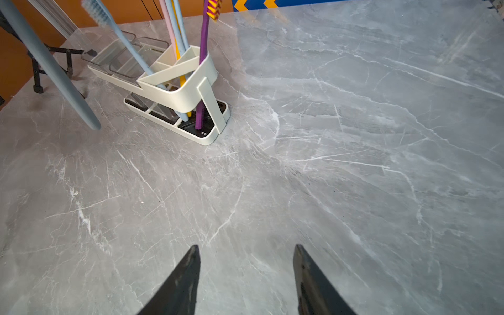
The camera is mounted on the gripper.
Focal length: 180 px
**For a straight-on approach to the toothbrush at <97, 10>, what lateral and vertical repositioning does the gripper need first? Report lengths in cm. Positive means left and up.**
(13.9, 12.6)

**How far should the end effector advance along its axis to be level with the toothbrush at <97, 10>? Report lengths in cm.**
13.7

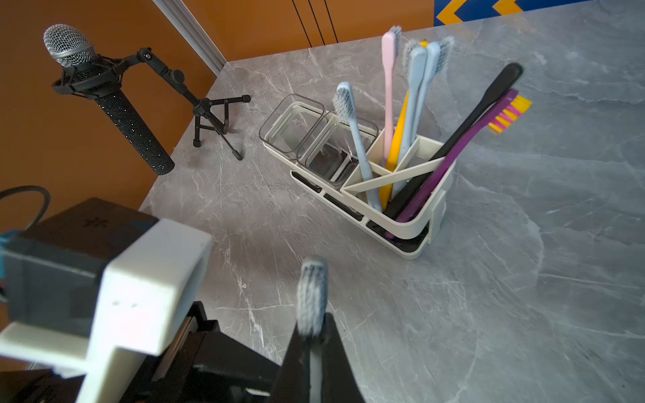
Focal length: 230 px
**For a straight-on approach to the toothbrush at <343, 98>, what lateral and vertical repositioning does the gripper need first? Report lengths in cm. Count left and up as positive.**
(-1.8, 7.5)

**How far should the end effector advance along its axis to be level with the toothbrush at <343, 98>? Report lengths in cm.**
10.1

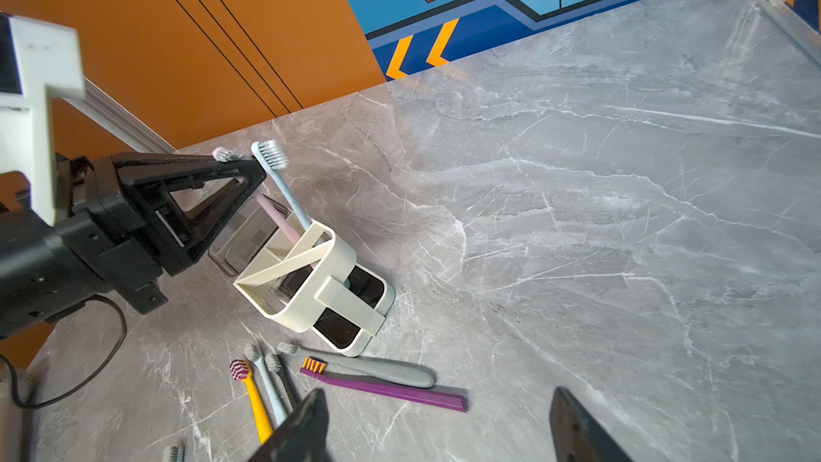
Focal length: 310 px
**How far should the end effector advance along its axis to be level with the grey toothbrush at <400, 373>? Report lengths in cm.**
14.4

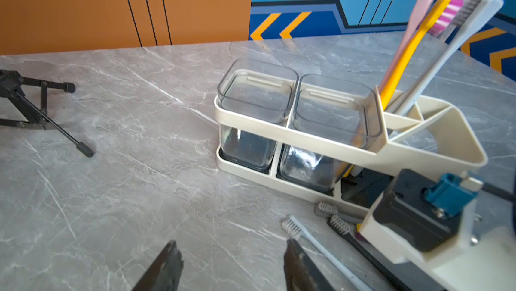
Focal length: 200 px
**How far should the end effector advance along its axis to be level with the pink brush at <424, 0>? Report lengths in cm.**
13.1

